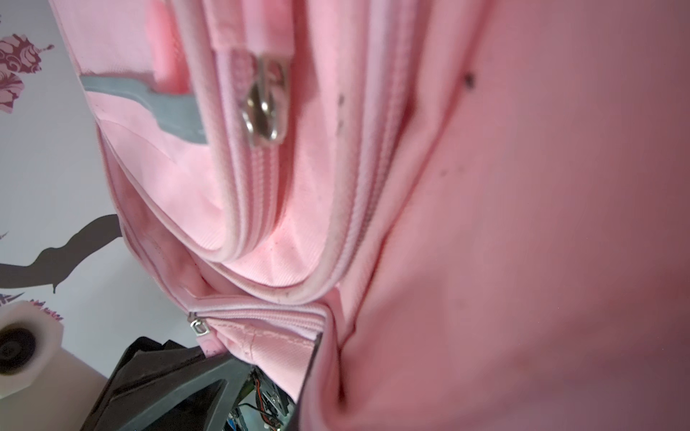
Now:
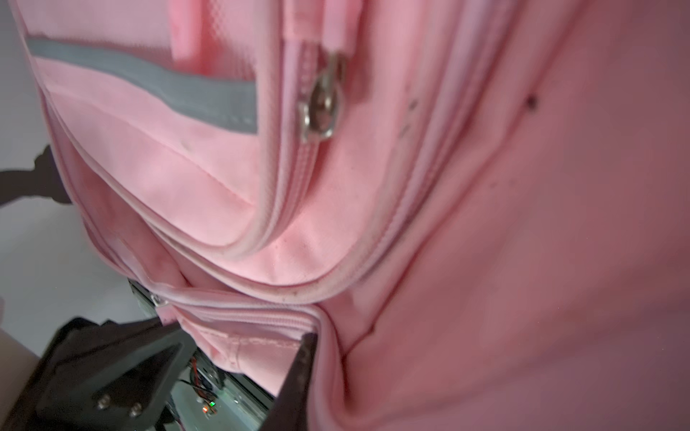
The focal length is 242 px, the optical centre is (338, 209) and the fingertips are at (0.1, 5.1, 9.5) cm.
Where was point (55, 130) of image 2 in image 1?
[106, 152]
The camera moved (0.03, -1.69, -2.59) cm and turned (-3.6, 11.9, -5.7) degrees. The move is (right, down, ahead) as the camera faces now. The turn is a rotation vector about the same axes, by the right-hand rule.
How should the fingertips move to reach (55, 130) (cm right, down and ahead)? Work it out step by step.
In image 1: (106, 152)
Lens distortion: small
Without the rotation = (106, 152) rotated by (3.6, -11.9, 5.7) degrees = (-14, 84)
Parallax in x = -14 - 55 = -69 px
Pixels from centre = -14 - 338 = -352 px
Depth = (focal length * move right - pixels from centre * move ahead) / parallax = (242 * 0.03 - (-352) * (-2.59)) / (-69) = (7.26 - 911.68) / (-69) = -904.42 / (-69) = 13.1 cm
Right of the camera ≈ -15.4 cm
Down from the camera ≈ -4.0 cm
From the fingertips = (right, down, depth) - fingertips = (-15.4, -4.0, 13.1) - (0.1, 5.1, 9.5) = (-15.5, -9.1, 3.6) cm
Would the fingertips close on that exact spot? no
